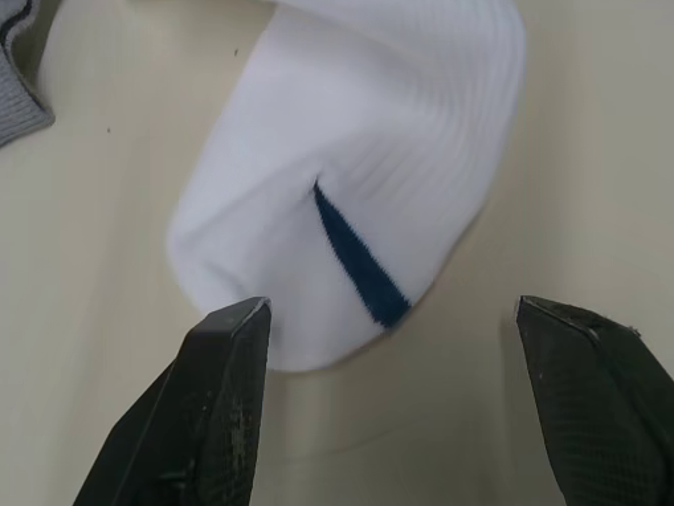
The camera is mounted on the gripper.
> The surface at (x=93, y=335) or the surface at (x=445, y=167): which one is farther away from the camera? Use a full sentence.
Between the surface at (x=93, y=335) and the surface at (x=445, y=167), the object deeper in the scene is the surface at (x=93, y=335).
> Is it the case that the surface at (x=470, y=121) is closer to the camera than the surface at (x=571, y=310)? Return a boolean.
false
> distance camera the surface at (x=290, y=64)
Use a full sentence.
From the viewpoint of this photo, the surface at (x=290, y=64) is 13 cm away.
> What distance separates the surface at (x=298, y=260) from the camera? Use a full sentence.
Relative to the camera, the surface at (x=298, y=260) sits at a depth of 11 cm.
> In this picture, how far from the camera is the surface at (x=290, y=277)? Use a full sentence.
The z-distance from the camera to the surface at (x=290, y=277) is 11 cm.
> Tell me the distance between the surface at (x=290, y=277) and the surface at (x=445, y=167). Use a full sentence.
distance from the surface at (x=290, y=277) to the surface at (x=445, y=167) is roughly 4 cm
